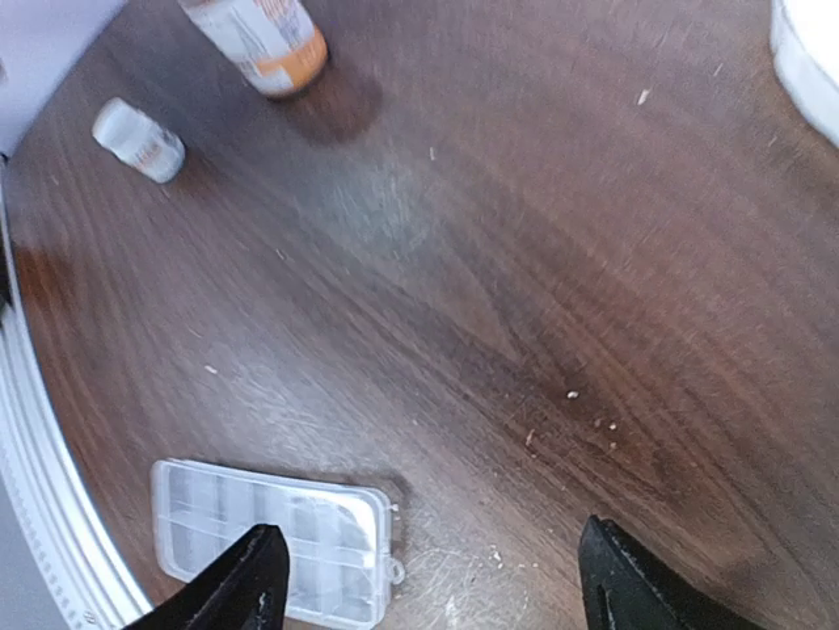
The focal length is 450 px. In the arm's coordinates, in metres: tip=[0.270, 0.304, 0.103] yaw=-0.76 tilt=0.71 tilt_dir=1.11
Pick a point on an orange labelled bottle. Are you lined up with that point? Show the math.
Orange labelled bottle: pixel (269, 38)
Going straight down, the gripper lands at: (484, 494)
Offset right in the image ≈ -0.092 m
Offset up in the image ≈ 0.223 m
Image right, in the arm's axes = (cos(yaw), sin(yaw)) = (cos(-0.76), sin(-0.76)) = (0.725, -0.689)
Image up, in the arm's axes = (-sin(yaw), cos(yaw)) = (0.689, 0.725)
Move = offset right × image right + offset up × image up = -0.092 × (0.725, -0.689) + 0.223 × (0.689, 0.725) = (0.087, 0.225) m
New position = tip + move = (0.270, 0.304) + (0.087, 0.225) = (0.357, 0.529) m
Length of the move = √(0.087² + 0.225²) = 0.241 m
Lined up (within 0.02 m)? 0.241 ≥ 0.02, so no
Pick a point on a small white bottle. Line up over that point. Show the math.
Small white bottle: pixel (126, 131)
Going straight down, the gripper lands at: (484, 494)
Offset right in the image ≈ -0.198 m
Offset up in the image ≈ 0.195 m
Image right, in the arm's axes = (cos(yaw), sin(yaw)) = (cos(-0.76), sin(-0.76)) = (0.725, -0.689)
Image up, in the arm's axes = (-sin(yaw), cos(yaw)) = (0.689, 0.725)
Move = offset right × image right + offset up × image up = -0.198 × (0.725, -0.689) + 0.195 × (0.689, 0.725) = (-0.009, 0.278) m
New position = tip + move = (0.270, 0.304) + (-0.009, 0.278) = (0.261, 0.582) m
Length of the move = √((-0.009)² + 0.278²) = 0.278 m
Lined up to begin with (within 0.02 m)? 0.278 ≥ 0.02, so no
